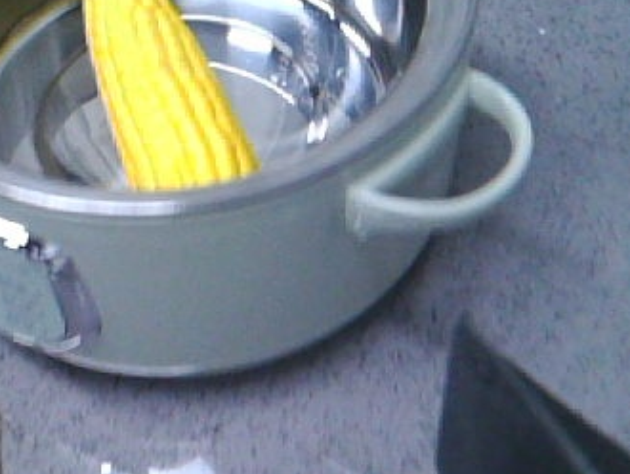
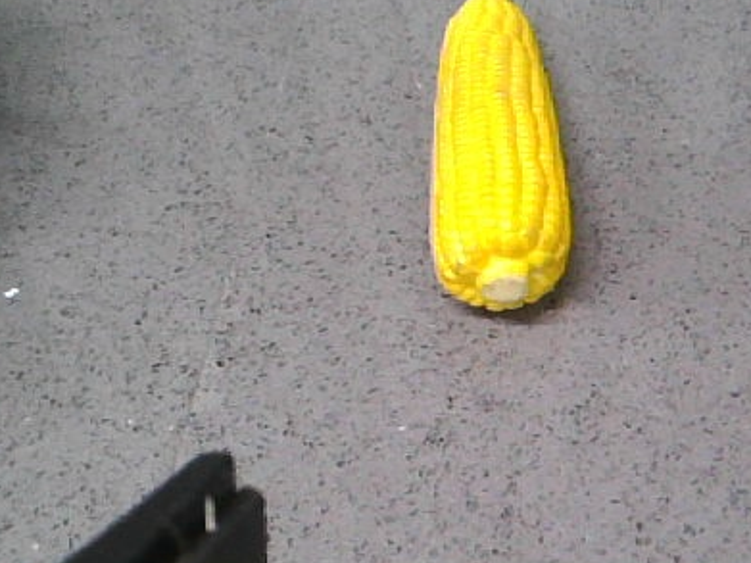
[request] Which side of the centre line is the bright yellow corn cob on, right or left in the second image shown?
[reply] right
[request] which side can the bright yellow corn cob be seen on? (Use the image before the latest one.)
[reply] left
